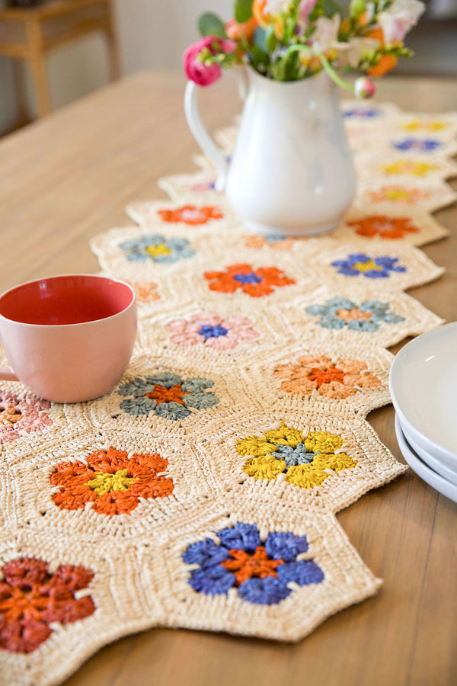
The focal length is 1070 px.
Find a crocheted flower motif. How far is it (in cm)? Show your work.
Location: (250, 565)
Edge pixels: (183, 560), (321, 569)
Apparent size = √((321 - 183)² + (569 - 560)²) = 138 px
Physical size ≈ 8.0 cm
Depth = focal length × physical size / apparent size = 1070 × 8.0 / 138 = 62.0 cm
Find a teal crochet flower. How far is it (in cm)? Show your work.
Location: (166, 395)
Edge pixels: (120, 395), (215, 395)
Apparent size = 215 - 120 = 95 px
Physical size ≈ 6.9 cm
Depth = focal length × physical size / apparent size = 1070 × 6.9 / 95 = 77.7 cm
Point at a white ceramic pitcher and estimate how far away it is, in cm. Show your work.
Location: (283, 156)
Edge pixels: (244, 68), (318, 232)
Apparent size = √((318 - 244)² + (232 - 68)²) = 180 px
Physical size ≈ 17.3 cm
Depth = focal length × physical size / apparent size = 1070 × 17.3 / 180 = 102.8 cm
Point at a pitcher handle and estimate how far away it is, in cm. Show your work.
Location: (202, 130)
Edge pixels: (195, 83), (216, 190)
Apparent size = √((216 - 195)² + (190 - 83)²) = 109 px
Physical size ≈ 10.6 cm
Depth = focal length × physical size / apparent size = 1070 × 10.6 / 109 = 104.1 cm
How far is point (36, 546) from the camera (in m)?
0.64
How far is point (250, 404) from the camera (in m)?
0.76
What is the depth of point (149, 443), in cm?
72.2
